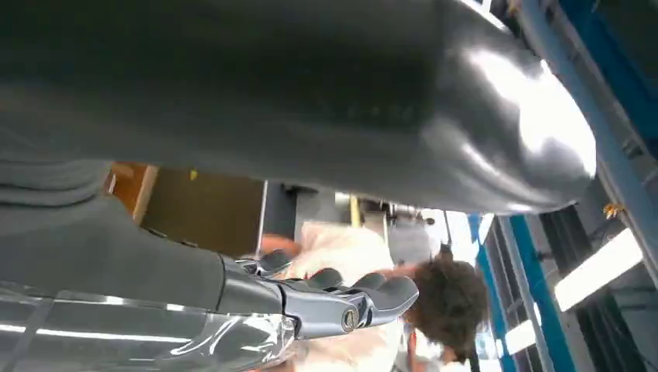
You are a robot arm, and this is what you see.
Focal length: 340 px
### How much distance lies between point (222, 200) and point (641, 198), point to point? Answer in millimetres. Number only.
2326

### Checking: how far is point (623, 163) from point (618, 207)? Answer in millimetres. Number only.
259

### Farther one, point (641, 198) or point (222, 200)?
point (641, 198)

